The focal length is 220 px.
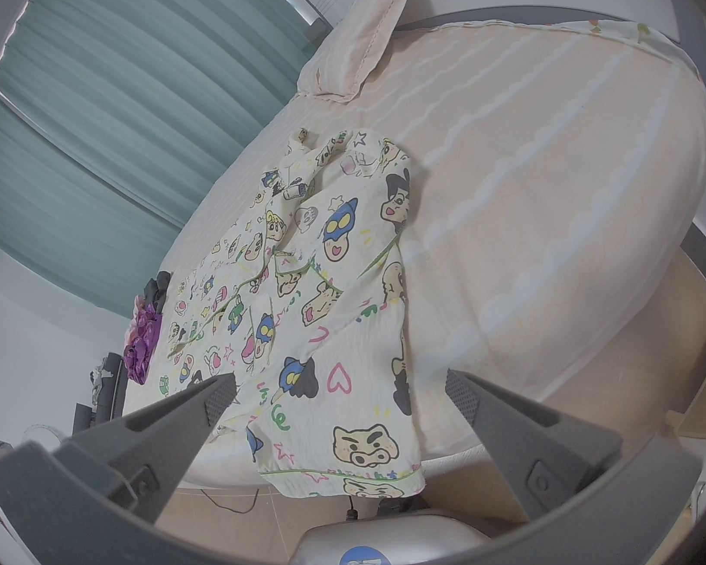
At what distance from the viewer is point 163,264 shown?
1.283 m

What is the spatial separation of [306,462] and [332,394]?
7.5cm

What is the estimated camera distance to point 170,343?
0.416m

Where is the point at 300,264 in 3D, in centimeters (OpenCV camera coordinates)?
(-5.8, -1.9, 24.7)

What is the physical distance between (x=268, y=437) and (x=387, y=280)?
182 mm

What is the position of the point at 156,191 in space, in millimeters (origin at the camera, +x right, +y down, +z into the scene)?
(-1469, -664, 1220)

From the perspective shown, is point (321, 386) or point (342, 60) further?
point (342, 60)

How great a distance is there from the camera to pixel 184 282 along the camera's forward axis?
540 millimetres

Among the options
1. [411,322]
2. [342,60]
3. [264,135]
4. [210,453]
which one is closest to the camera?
[411,322]

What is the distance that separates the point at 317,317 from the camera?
193 mm

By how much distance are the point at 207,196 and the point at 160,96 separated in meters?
0.805

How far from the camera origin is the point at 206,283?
1.376 ft

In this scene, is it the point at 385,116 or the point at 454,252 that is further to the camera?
the point at 385,116

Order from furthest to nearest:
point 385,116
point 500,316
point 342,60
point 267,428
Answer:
point 342,60 → point 385,116 → point 267,428 → point 500,316

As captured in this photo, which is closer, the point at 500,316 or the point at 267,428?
the point at 500,316

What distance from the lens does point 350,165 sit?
259 millimetres

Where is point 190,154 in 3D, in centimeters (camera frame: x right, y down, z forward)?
(-112.7, -88.4, 117.0)

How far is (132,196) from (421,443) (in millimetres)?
2123

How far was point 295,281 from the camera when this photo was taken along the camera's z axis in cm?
23.8

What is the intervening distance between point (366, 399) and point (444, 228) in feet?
0.467

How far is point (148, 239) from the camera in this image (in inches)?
55.77

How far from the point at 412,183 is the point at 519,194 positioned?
0.102m

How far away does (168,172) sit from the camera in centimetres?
118.0
